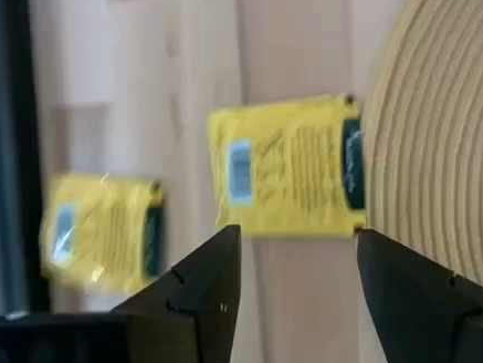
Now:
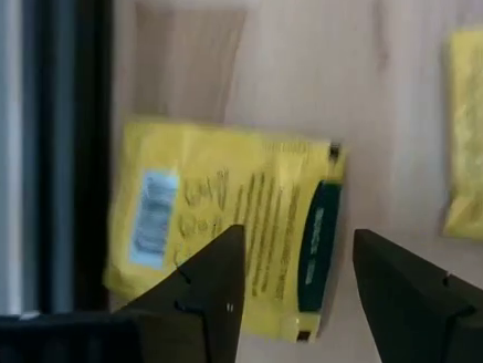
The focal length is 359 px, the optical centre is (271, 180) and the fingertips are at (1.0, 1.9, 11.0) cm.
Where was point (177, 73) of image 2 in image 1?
[75, 146]
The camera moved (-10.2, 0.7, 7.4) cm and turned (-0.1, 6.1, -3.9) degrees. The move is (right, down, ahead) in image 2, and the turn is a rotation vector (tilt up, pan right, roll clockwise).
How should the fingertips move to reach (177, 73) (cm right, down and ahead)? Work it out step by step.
Same point in image 1: (75, 146)
Lens distortion: small
Without the rotation = (75, 146) rotated by (0.1, -6.1, 3.9) degrees = (25, 128)
Shift in x = 25 - 177 = -152 px
Pixels from centre = 25 - 271 = -246 px
Depth = (focal length * move right - pixels from centre * move ahead) / shift = (359 * (-10.2) - (-246) * 7.4) / (-152) = (-3661.8 - (-1820.4)) / (-152) = -1841.4 / (-152) = 12.1 cm
Right of the camera = (x - centre x) * depth / focal length = (177 - 271) * 12.1 / 359 = -3.2 cm
Down from the camera = (y - centre y) * depth / focal length = (73 - 180) * 12.1 / 359 = -3.6 cm
Offset = (right, down, depth) - fingertips = (-3.2, -3.6, 12.1) - (1.0, 1.9, 11.0) = (-4.2, -5.5, 1.1) cm
Is that point where the fingertips would close? no
